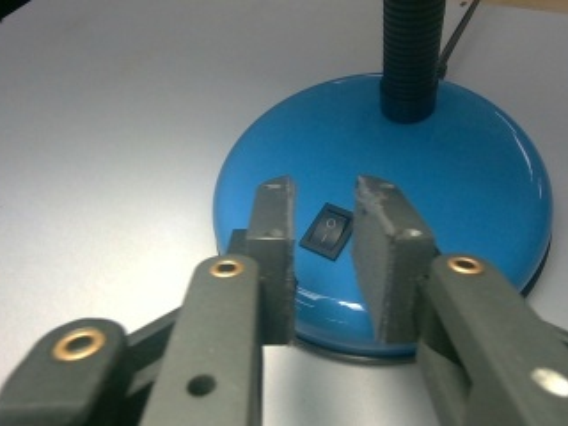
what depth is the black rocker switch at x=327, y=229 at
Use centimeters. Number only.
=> 14.4
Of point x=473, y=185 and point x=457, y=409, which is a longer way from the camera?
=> point x=473, y=185
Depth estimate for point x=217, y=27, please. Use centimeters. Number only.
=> 29.6
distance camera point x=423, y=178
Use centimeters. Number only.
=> 15.1
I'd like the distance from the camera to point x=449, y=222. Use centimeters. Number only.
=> 13.8
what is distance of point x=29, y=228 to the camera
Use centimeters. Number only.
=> 21.3
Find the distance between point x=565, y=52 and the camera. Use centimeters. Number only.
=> 20.9
